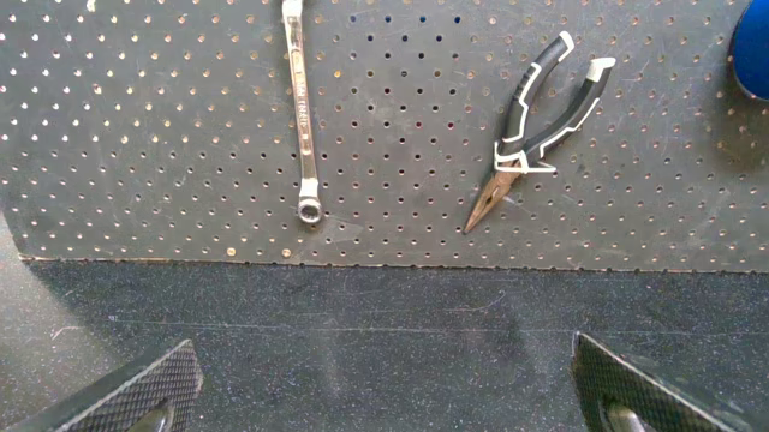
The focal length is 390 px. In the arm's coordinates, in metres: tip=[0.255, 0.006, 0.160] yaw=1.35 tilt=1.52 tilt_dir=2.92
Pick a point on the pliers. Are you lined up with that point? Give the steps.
Pliers: pixel (519, 154)
Where the gripper would land if it went straight down: below the image
Gap right in the image ~ 0.098 m
Gap up in the image ~ 0.229 m
Image right, in the arm's axes = (cos(yaw), sin(yaw)) = (cos(1.35), sin(1.35)) = (0.219, 0.976)
Image up, in the arm's axes = (-sin(yaw), cos(yaw)) = (-0.976, 0.219)
Move = gap right * image right + gap up * image up = 0.098 * (0.219, 0.976) + 0.229 * (-0.976, 0.219) = (-0.202, 0.146) m
New position = tip + move = (0.255, 0.006) + (-0.202, 0.146) = (0.053, 0.152) m
Length of the move = sqrt((-0.202)**2 + 0.146**2) = 0.249 m
Lined up (within 0.02 m)? 0.249 >= 0.02, so no
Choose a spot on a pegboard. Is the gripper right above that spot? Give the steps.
Pegboard: pixel (150, 163)
Where the gripper would land if it went straight down: below the image
Gap right in the image ~ -0.211 m
Gap up in the image ~ 0.236 m
Image right, in the arm's axes = (cos(yaw), sin(yaw)) = (cos(1.35), sin(1.35)) = (0.219, 0.976)
Image up, in the arm's axes = (-sin(yaw), cos(yaw)) = (-0.976, 0.219)
Move = gap right * image right + gap up * image up = -0.211 * (0.219, 0.976) + 0.236 * (-0.976, 0.219) = (-0.277, -0.154) m
New position = tip + move = (0.255, 0.006) + (-0.277, -0.154) = (-0.022, -0.148) m
Length of the move = sqrt((-0.277)**2 + (-0.154)**2) = 0.317 m
Lined up (within 0.02 m)? 0.317 >= 0.02, so no
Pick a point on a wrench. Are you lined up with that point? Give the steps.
Wrench: pixel (310, 210)
Where the gripper would land if it went straight down: below the image
Gap right in the image ~ -0.072 m
Gap up in the image ~ 0.232 m
Image right, in the arm's axes = (cos(yaw), sin(yaw)) = (cos(1.35), sin(1.35)) = (0.219, 0.976)
Image up, in the arm's axes = (-sin(yaw), cos(yaw)) = (-0.976, 0.219)
Move = gap right * image right + gap up * image up = -0.072 * (0.219, 0.976) + 0.232 * (-0.976, 0.219) = (-0.242, -0.019) m
New position = tip + move = (0.255, 0.006) + (-0.242, -0.019) = (0.013, -0.013) m
Length of the move = sqrt((-0.242)**2 + (-0.019)**2) = 0.243 m
Lined up (within 0.02 m)? 0.243 >= 0.02, so no
